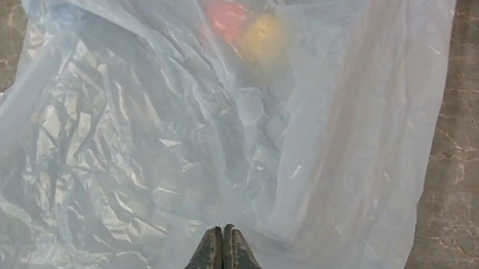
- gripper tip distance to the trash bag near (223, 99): 12.7 centimeters
